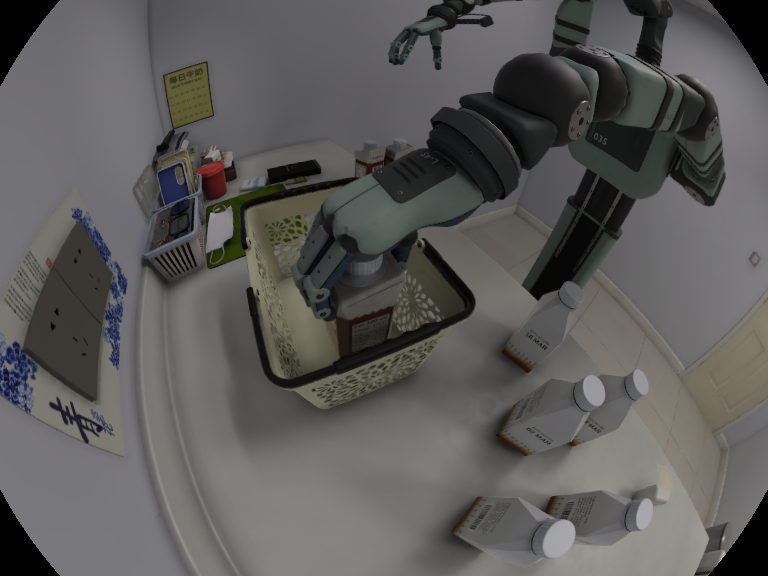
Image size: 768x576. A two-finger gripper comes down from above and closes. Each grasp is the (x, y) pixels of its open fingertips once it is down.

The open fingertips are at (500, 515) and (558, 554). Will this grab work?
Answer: Yes

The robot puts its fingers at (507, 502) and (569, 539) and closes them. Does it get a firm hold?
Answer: Yes

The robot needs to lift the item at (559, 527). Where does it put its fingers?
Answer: [[515, 574], [546, 497]]

